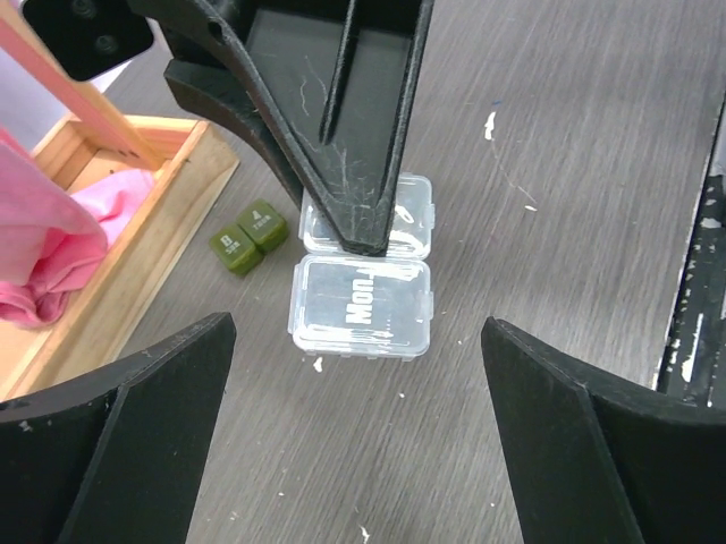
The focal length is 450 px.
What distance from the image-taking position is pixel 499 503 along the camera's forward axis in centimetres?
23.1

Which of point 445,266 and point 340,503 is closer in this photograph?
point 340,503

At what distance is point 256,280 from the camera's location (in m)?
0.359

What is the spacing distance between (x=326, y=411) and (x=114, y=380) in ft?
0.695

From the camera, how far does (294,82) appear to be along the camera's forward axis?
13.7cm

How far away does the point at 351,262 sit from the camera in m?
0.131

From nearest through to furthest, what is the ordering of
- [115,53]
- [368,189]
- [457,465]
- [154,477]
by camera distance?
[154,477], [368,189], [115,53], [457,465]

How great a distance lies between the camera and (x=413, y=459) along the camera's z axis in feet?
0.837

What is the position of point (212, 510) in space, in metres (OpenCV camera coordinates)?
(-0.094, 0.149, 0.277)

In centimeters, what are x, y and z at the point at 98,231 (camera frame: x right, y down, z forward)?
(-20.8, -3.3, 34.6)

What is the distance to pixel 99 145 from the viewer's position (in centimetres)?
52.2

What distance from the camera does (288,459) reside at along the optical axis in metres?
0.278

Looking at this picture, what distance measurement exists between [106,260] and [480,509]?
319 mm

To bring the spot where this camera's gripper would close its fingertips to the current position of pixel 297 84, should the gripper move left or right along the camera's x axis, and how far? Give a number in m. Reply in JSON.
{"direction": "left", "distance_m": 0.018}

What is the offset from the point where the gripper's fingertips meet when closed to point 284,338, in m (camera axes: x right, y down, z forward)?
(-0.055, 0.030, 0.174)

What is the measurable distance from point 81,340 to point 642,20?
0.520 m

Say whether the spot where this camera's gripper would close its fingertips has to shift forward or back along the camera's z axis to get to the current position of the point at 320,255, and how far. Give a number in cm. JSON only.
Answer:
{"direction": "back", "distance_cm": 1.8}

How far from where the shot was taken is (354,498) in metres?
0.255

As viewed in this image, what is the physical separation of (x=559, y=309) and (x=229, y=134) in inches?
14.61

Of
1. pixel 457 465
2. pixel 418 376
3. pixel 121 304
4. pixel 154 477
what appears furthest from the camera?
pixel 121 304

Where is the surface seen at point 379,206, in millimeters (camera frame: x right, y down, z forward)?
(5, -19, 128)

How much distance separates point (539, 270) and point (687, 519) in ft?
0.786

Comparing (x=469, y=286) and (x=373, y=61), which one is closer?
(x=373, y=61)

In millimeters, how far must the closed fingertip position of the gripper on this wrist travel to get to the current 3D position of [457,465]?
143

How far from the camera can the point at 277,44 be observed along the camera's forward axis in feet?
0.458

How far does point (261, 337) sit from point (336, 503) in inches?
5.06

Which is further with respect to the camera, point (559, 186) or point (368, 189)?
point (559, 186)
